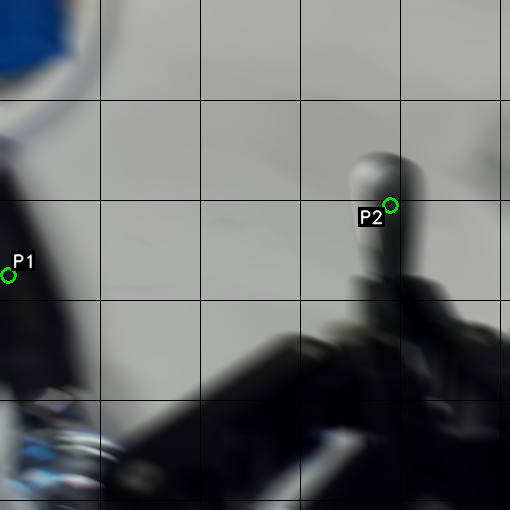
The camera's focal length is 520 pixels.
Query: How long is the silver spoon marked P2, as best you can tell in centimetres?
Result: About 4.1 cm
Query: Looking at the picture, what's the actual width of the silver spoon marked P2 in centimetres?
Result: About 1.8 cm
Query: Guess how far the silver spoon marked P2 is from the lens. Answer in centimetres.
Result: About 17.1 cm
